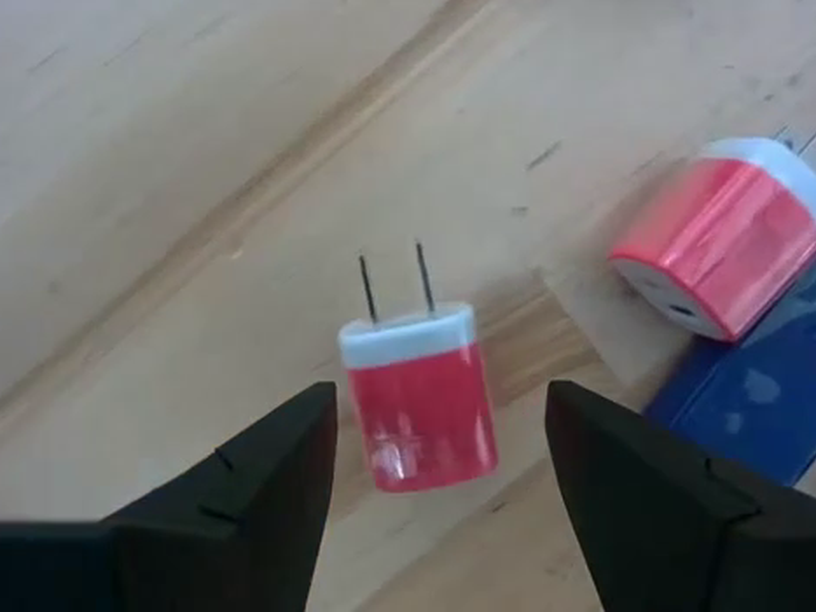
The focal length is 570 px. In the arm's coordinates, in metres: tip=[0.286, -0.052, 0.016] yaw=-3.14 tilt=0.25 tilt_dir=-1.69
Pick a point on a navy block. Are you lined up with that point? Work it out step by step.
Navy block: pixel (783, 383)
Where the gripper would land: (445, 398)
Offset right in the picture ~ 0.076 m
Offset up in the picture ~ 0.000 m
Picture right, in the arm's axes = (cos(yaw), sin(yaw)) = (cos(-3.14), sin(-3.14)) = (-1.000, -0.002)
Picture up, in the arm's axes = (-sin(yaw), cos(yaw)) = (0.002, -1.000)
Move = offset right * picture right + offset up * picture up = 0.076 * (-1.000, -0.002) + 0.000 * (0.002, -1.000) = (-0.076, 0.000) m
New position = tip + move = (0.286, -0.052) + (-0.076, 0.000) = (0.210, -0.052) m
Length of the move = sqrt((-0.076)**2 + 0.000**2) = 0.076 m
Lined up (within 0.02 m)? 0.076 >= 0.02, so no
